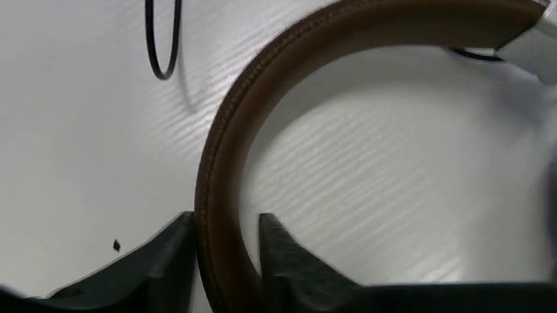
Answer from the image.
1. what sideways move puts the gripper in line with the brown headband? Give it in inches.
right: 2.6
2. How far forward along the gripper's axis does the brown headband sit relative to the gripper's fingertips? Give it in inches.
1.5
